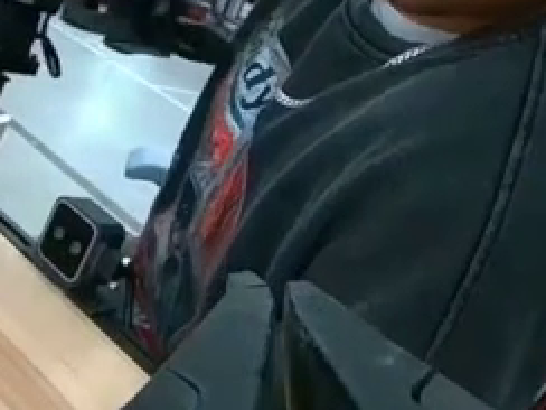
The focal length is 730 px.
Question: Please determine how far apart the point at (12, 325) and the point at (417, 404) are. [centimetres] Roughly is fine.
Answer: 37

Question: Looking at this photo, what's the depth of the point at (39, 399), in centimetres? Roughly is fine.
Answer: 36

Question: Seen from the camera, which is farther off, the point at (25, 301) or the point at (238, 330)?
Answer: point at (25, 301)

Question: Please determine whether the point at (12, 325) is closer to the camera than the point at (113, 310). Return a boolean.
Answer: True

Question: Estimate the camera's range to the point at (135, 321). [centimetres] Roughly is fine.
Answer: 47

